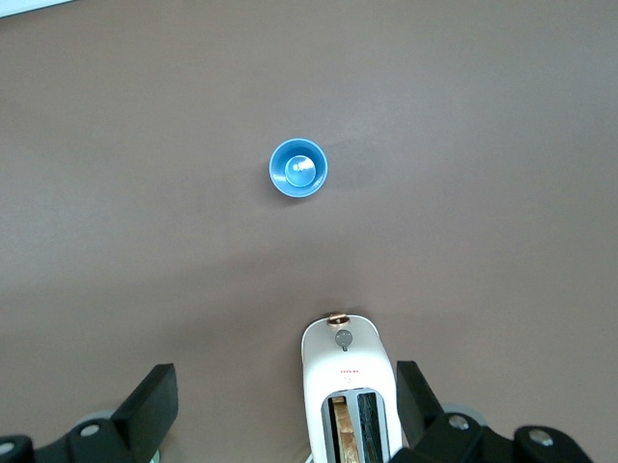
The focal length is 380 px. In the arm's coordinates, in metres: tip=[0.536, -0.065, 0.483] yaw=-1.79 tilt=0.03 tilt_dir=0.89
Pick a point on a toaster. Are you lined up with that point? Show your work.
Toaster: at (348, 387)
Spot straight below the gripper: (310, 238)
Gap right in the picture ≈ 0.052 m
Gap up in the picture ≈ -0.184 m
Picture right, in the arm's axes = (cos(yaw), sin(yaw)) = (cos(-1.79), sin(-1.79)) = (-0.217, -0.976)
Picture up, in the arm's axes = (-sin(yaw), cos(yaw)) = (0.976, -0.217)
Move = gap right × picture right + gap up × picture up = 0.052 × (-0.217, -0.976) + (-0.184) × (0.976, -0.217) = (-0.191, -0.011) m
New position = tip + move = (0.536, -0.065) + (-0.191, -0.011) = (0.345, -0.076) m
Length of the move = √((-0.191)² + (-0.011)²) = 0.191 m
Lined up (within 0.02 m)? 0.191 ≥ 0.02, so no
